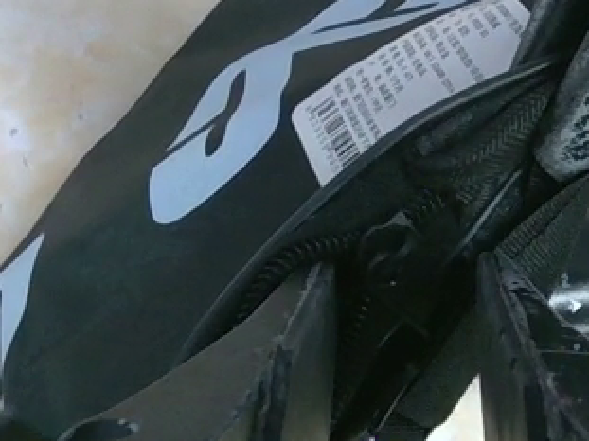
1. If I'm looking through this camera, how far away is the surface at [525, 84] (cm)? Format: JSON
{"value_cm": 13.4}
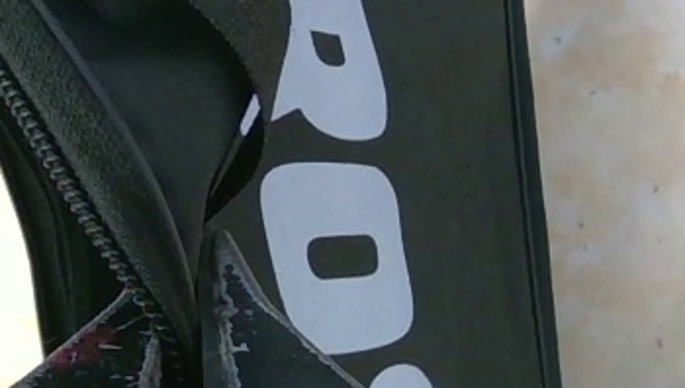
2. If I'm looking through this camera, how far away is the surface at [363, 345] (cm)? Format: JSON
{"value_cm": 19.3}
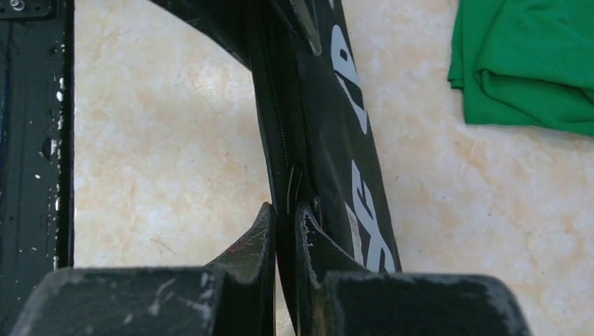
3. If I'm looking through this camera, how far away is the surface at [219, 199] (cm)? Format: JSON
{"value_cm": 33.5}
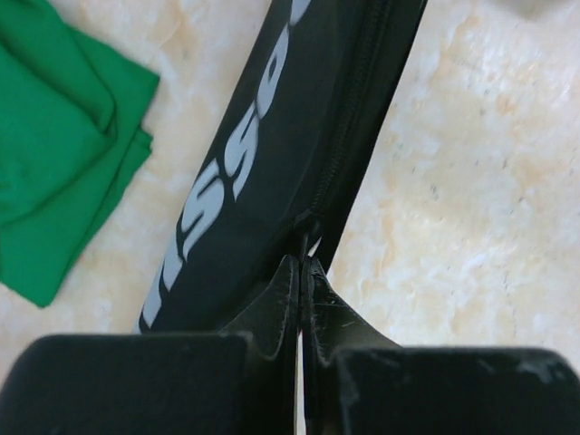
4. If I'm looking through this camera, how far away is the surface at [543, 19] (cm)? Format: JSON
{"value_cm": 24.9}
